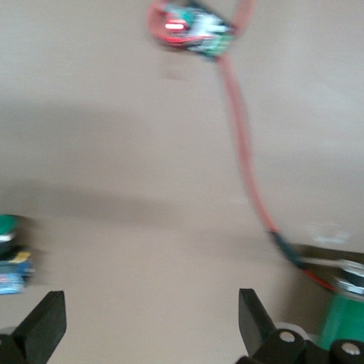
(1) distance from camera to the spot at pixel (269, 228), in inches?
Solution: It's roughly 12.8 inches from the lens.
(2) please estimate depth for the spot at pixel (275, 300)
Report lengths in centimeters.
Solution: It's roughly 35.1 centimeters from the lens.
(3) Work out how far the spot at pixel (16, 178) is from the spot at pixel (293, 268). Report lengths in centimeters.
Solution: approx 32.0 centimeters
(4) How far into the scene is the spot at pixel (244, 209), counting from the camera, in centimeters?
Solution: Somewhere near 31.8 centimeters.
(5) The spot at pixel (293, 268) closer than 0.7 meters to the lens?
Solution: Yes
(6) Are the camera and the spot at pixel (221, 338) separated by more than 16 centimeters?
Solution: Yes
